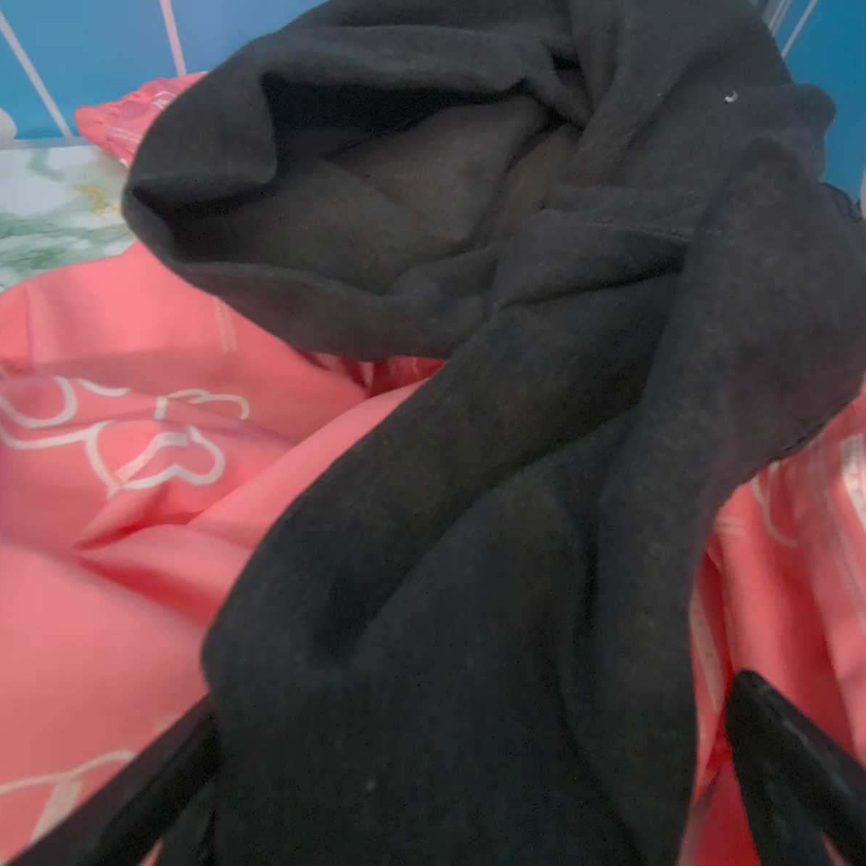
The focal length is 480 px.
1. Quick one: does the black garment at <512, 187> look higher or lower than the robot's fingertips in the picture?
In the picture, the black garment at <512, 187> appears higher than the robot's fingertips.
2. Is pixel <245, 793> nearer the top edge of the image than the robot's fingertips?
No.
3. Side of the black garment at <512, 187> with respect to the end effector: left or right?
That's right.
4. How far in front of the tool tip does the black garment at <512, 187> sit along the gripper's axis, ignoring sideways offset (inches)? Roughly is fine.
Roughly 6 in ahead of the tips.
